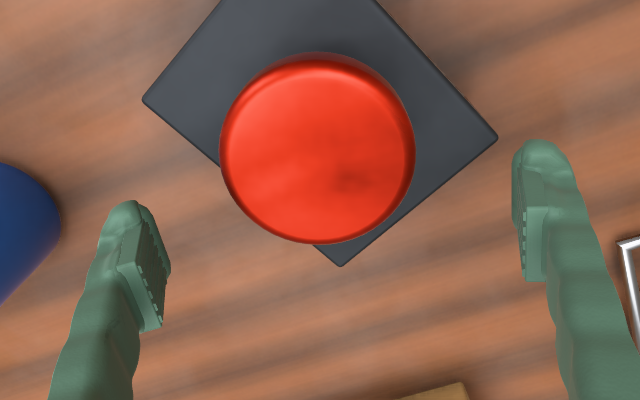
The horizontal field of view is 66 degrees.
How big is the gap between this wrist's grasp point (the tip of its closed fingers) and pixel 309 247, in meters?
0.081

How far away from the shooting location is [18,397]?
314 mm

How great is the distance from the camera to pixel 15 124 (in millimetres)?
229

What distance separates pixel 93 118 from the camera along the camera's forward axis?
226mm

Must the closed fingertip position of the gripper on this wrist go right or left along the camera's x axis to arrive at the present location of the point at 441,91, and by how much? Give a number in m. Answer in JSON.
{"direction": "right", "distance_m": 0.037}

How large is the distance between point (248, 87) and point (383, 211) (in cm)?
5.1

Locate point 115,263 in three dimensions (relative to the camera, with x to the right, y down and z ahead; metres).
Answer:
(-0.060, 0.019, 0.143)

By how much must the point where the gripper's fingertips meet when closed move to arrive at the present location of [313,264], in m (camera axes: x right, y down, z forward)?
(-0.007, 0.030, 0.082)

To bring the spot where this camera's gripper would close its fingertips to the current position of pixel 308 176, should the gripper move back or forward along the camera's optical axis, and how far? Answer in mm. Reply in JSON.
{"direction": "back", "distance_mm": 39}

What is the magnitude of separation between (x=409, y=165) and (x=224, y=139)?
0.051 m

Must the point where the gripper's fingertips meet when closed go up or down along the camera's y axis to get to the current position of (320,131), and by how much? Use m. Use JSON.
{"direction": "up", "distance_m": 0.022}

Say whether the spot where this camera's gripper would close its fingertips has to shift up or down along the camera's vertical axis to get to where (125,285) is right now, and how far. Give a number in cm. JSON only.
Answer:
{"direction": "down", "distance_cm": 2.1}

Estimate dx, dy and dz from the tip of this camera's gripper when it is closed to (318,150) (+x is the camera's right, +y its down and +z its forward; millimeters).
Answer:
(-4, -17, -43)

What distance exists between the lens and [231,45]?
6.31 inches

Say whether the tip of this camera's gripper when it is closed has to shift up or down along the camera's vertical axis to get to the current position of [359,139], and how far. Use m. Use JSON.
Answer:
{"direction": "up", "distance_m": 0.020}

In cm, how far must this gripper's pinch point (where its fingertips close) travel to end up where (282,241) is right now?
8.2

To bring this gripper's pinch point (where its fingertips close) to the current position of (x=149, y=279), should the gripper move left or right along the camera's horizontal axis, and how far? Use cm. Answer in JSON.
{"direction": "left", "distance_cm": 5.7}

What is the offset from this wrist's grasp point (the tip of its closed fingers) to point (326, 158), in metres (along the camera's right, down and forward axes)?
(-0.002, -0.015, -0.042)

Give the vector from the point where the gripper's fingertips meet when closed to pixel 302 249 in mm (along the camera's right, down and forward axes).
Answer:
(-13, 22, 78)

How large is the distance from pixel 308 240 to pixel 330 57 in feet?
0.175
